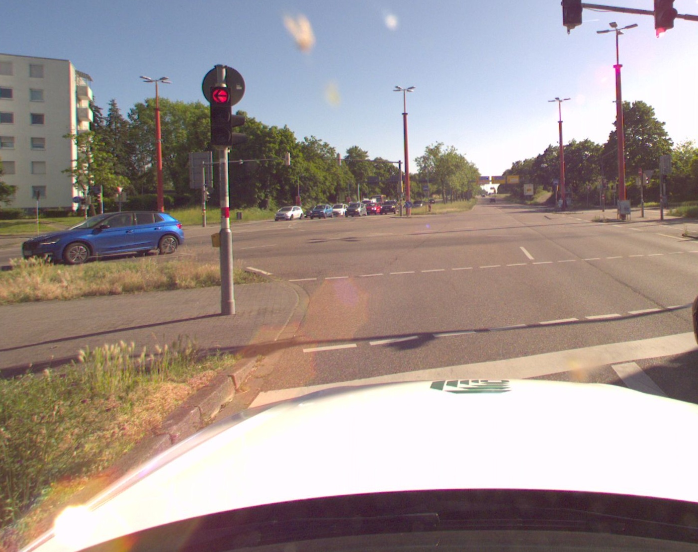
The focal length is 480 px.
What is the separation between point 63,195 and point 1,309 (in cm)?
6263

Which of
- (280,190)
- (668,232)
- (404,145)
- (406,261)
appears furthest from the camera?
(280,190)

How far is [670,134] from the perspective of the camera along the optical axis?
54796 millimetres

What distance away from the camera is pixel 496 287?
326 inches

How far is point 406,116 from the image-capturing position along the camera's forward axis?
4647 cm

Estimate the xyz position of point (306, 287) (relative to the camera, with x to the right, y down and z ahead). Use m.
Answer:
(-0.69, 0.18, 9.61)

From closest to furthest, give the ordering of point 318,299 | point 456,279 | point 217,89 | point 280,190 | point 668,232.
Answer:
point 217,89 → point 318,299 → point 456,279 → point 668,232 → point 280,190

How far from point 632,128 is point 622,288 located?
62481 millimetres

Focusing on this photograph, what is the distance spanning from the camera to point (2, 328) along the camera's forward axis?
25.8 feet

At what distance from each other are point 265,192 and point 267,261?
196ft

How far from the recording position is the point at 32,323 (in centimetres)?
806

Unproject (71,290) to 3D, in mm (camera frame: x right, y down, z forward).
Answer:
(-4856, 145, 10445)

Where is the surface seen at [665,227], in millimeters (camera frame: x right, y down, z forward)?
(14853, -2006, 20033)

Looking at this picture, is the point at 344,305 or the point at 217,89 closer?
the point at 217,89

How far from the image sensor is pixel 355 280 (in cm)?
1002

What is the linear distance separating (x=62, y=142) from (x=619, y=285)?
69.7m

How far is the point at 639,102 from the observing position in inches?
2223

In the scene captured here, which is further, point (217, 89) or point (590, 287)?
point (590, 287)

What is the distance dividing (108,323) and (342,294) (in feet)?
10.6

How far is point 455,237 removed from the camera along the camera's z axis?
18.7m

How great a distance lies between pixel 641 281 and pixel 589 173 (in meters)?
68.3

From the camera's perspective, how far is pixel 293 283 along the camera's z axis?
10137 mm

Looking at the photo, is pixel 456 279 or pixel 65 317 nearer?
pixel 65 317
